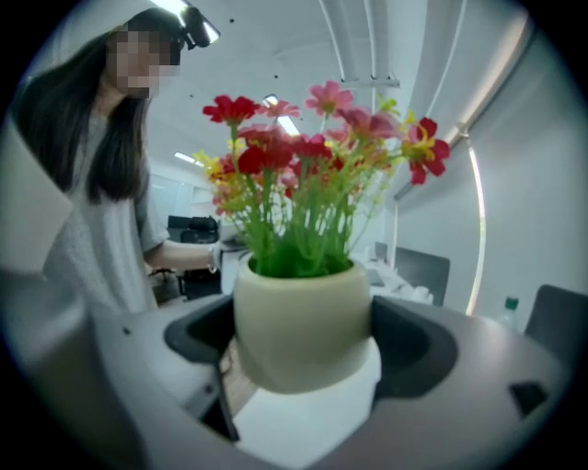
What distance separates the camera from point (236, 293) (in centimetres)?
8.7

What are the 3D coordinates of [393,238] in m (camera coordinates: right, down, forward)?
(1.641, 0.068, 2.004)

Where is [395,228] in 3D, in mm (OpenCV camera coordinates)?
(1690, -101, 2012)

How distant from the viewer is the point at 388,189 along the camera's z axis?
6.481 ft

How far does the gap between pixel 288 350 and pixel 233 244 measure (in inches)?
6.24

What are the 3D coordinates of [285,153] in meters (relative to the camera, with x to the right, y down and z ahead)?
(-0.005, -0.053, 0.082)

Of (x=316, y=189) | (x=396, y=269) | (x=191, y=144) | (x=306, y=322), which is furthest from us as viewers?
(x=191, y=144)

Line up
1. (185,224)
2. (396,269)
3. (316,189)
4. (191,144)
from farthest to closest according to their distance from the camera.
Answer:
(191,144)
(185,224)
(396,269)
(316,189)

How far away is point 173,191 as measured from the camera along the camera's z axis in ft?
11.45

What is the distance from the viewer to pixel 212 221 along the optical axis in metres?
1.58

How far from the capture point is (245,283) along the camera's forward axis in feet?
0.27

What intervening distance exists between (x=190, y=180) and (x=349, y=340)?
5.65 metres

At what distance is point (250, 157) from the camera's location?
3.22 inches

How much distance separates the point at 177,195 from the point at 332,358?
5.34 metres

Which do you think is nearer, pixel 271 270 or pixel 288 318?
pixel 288 318

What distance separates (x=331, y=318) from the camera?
0.07 m

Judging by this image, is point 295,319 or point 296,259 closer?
point 295,319

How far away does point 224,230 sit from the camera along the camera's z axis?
0.603ft

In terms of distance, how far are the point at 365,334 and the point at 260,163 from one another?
138 mm

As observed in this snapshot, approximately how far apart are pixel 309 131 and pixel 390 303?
347.4 centimetres

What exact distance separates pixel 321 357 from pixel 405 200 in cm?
225.0

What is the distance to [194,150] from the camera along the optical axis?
10.217ft
